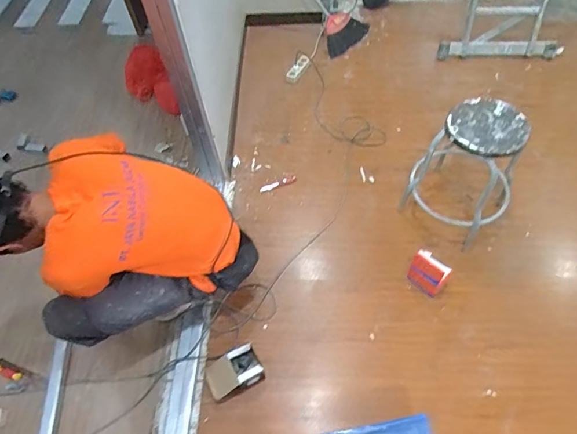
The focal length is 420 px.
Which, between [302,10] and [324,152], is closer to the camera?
[324,152]

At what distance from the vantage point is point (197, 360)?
146.6 centimetres

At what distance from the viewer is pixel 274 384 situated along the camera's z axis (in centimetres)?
146.2

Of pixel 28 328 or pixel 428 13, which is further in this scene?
pixel 428 13

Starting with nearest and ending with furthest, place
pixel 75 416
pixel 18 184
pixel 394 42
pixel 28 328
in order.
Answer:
pixel 18 184
pixel 75 416
pixel 28 328
pixel 394 42

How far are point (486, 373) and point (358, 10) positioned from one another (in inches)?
87.16

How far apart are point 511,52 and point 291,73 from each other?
119.0 cm

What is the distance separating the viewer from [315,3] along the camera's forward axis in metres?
2.481

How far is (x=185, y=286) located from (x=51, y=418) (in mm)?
603

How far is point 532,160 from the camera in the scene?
6.062 ft

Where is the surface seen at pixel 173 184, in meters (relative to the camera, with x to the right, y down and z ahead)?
(-0.313, -0.087, 1.141)

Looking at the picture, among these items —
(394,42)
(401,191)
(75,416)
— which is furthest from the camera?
(394,42)

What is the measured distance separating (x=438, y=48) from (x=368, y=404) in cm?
188.7

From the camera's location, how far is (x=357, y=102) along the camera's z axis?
2181 millimetres

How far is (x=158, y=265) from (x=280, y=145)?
104.9cm

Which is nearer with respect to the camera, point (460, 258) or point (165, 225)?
point (165, 225)

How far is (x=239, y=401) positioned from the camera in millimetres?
1422

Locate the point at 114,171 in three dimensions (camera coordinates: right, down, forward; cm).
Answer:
(-46.8, -12.2, 112.6)

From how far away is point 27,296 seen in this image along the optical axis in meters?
1.613

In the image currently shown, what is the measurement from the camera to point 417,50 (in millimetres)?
2349

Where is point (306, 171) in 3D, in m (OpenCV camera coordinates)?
(0.082, -0.211, 1.945)

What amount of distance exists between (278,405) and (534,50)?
7.167 feet

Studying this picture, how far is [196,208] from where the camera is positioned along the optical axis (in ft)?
3.941
